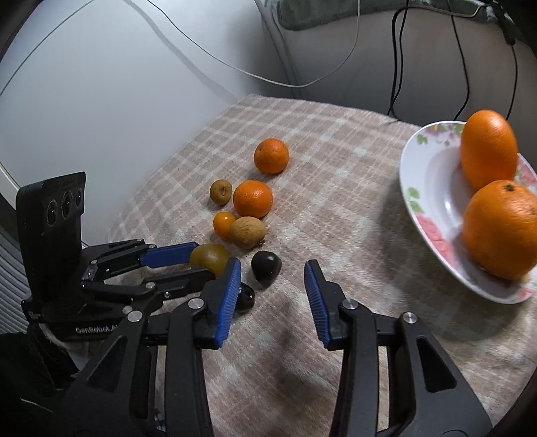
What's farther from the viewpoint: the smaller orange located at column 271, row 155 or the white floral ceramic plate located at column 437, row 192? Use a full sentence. In terms of distance to the camera, between the smaller orange located at column 271, row 155 and the white floral ceramic plate located at column 437, row 192 the larger belongs to the smaller orange.
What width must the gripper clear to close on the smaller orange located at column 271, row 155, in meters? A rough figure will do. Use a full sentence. Side to side, the width of the smaller orange located at column 271, row 155 is about 0.04 meters.
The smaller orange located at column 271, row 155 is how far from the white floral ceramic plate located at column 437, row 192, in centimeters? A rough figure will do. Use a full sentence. The vector from the white floral ceramic plate located at column 437, row 192 to the smaller orange located at column 271, row 155 has a length of 16 centimeters.
